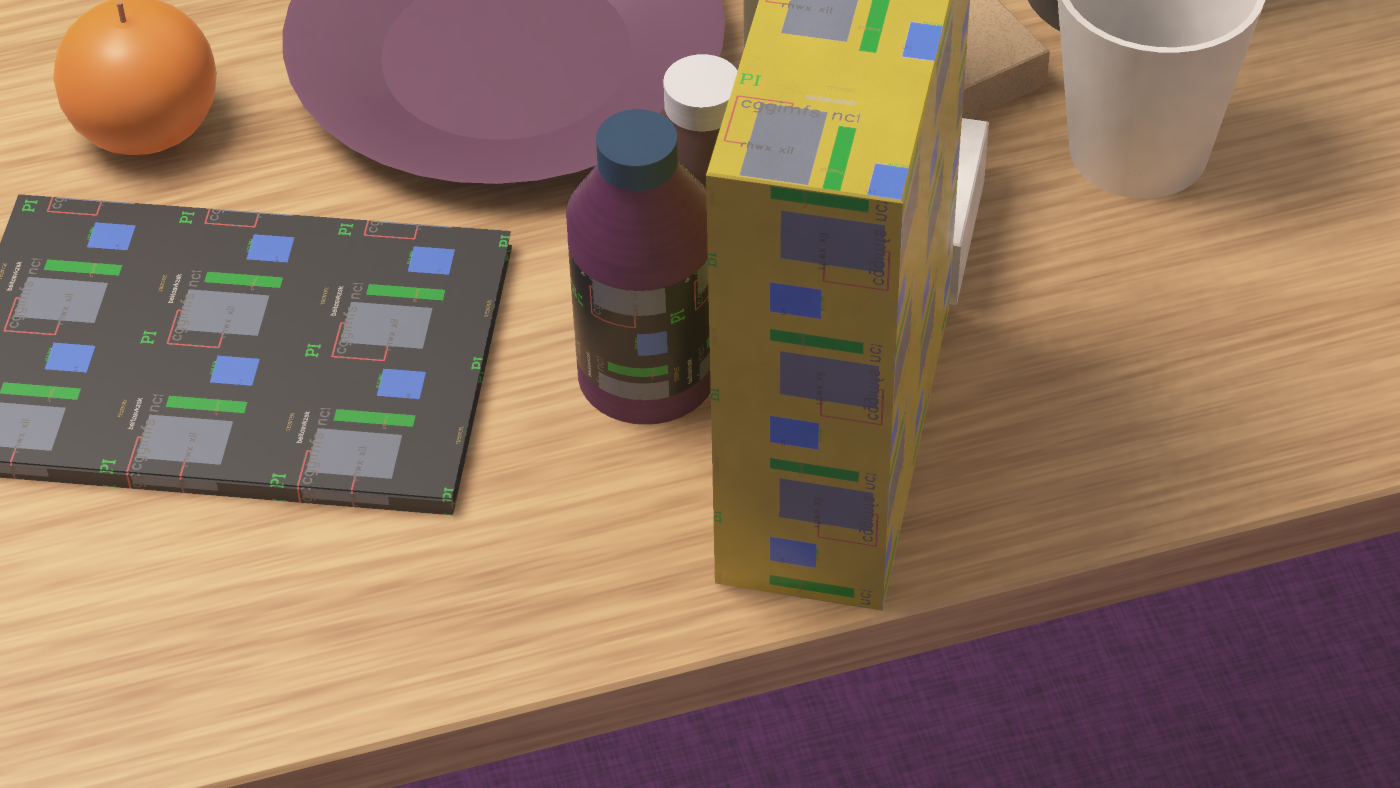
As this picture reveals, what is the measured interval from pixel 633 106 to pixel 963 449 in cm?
22.7

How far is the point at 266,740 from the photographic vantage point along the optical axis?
42.76 inches

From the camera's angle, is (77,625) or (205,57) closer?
(77,625)

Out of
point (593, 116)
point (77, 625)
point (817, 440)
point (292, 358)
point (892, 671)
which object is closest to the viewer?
point (817, 440)

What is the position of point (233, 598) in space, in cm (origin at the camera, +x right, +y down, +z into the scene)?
(-17.6, 7.7, 112.8)

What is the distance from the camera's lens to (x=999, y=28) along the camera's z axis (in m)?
1.296

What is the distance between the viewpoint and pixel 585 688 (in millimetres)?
1099

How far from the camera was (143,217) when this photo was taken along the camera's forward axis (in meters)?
1.247

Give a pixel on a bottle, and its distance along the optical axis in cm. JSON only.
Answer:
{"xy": [640, 274], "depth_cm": 111.5}

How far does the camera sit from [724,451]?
1067 millimetres

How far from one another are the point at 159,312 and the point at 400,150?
0.127 meters

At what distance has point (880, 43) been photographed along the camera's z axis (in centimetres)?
100.1

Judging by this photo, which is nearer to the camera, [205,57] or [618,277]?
[618,277]

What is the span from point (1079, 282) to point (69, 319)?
0.413 metres

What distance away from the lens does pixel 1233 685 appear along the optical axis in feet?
7.342

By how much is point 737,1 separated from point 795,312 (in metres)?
0.371

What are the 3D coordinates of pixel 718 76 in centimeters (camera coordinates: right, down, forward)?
(0.7, -12.4, 116.7)

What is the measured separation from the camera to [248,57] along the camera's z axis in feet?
4.344
